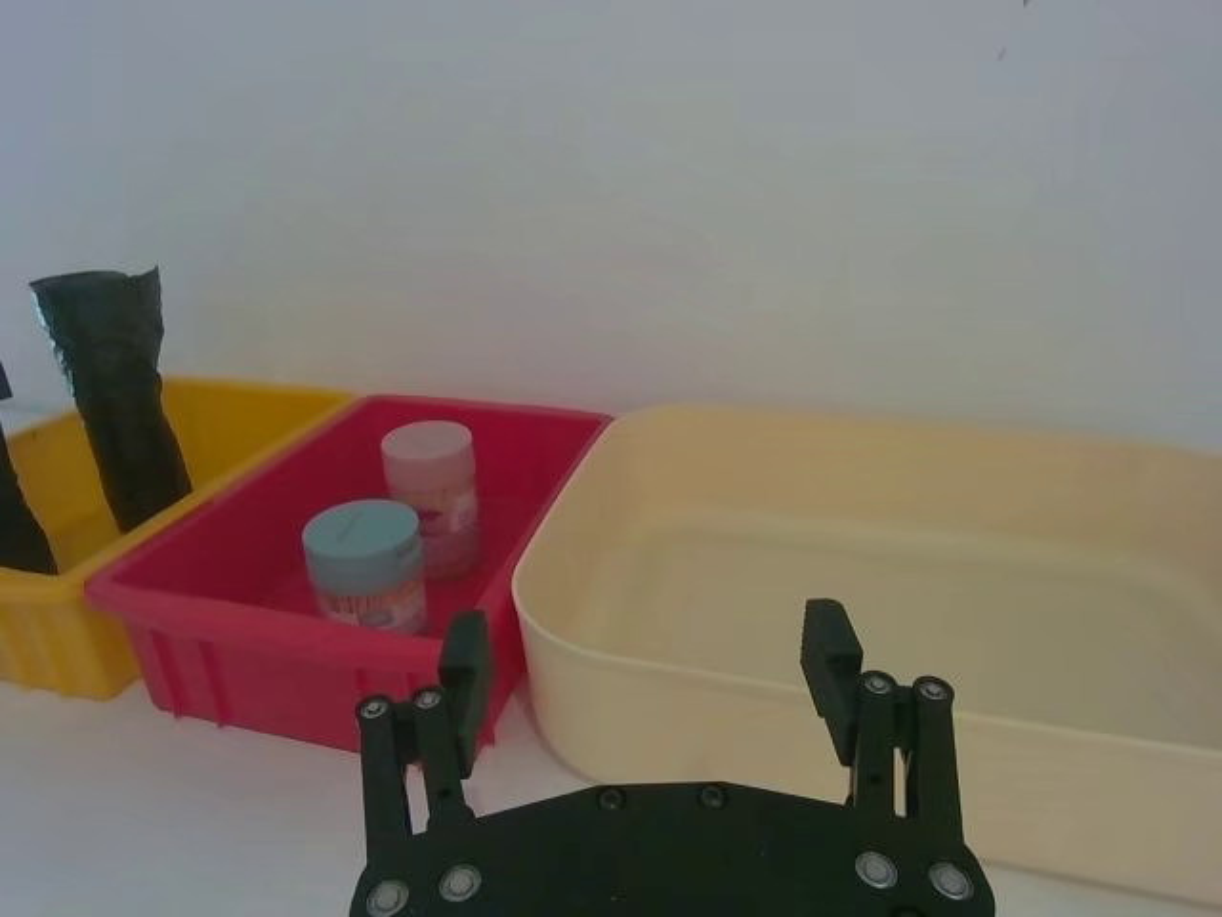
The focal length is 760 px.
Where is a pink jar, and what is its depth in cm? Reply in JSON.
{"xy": [430, 453], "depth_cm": 40.2}
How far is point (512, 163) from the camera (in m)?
0.495
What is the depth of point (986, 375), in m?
0.480
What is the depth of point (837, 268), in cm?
47.5
